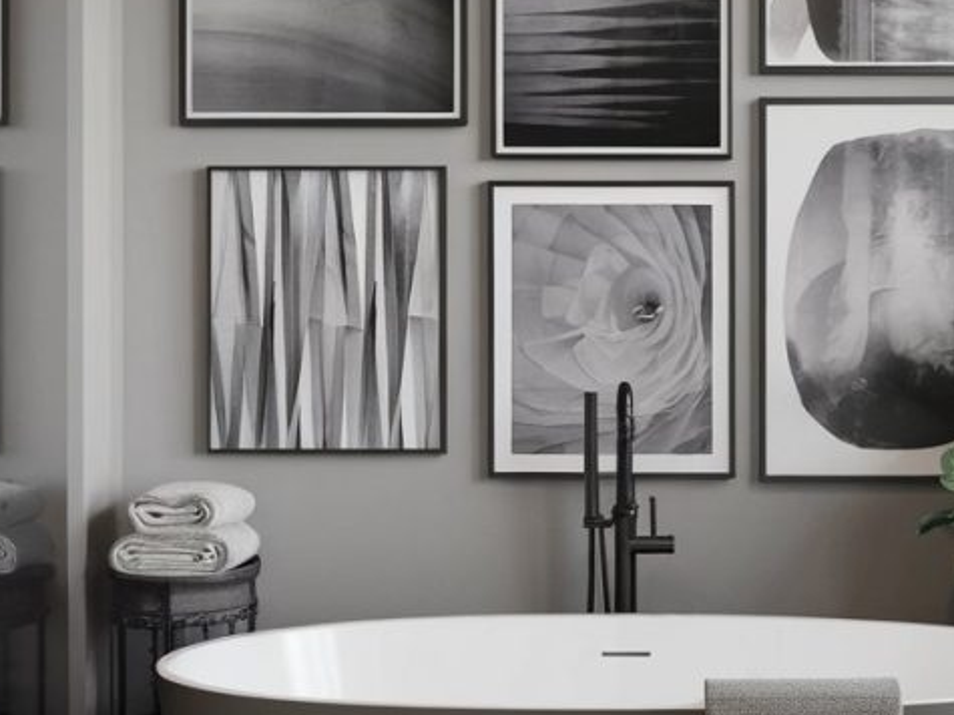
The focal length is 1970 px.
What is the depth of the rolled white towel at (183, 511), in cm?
376.2
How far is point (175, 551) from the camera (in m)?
3.71
